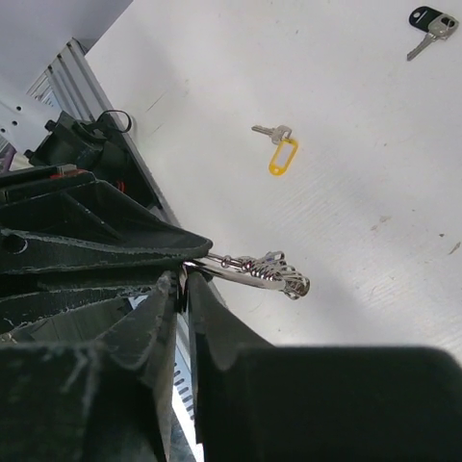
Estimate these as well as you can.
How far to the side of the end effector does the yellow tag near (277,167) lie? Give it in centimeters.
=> right by 11.3 cm
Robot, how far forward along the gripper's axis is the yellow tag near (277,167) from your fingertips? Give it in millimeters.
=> 275 mm
